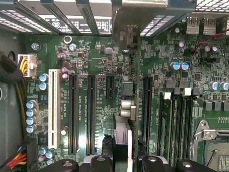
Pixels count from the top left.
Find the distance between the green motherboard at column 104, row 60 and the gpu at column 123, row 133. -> approximately 4.1 inches
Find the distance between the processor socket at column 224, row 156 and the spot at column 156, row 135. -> approximately 3.3 inches
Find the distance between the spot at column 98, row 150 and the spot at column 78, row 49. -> approximately 4.5 inches
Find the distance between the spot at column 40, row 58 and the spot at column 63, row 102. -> approximately 2.1 inches
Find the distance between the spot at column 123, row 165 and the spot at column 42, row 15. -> approximately 4.6 inches
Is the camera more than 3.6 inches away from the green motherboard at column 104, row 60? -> yes
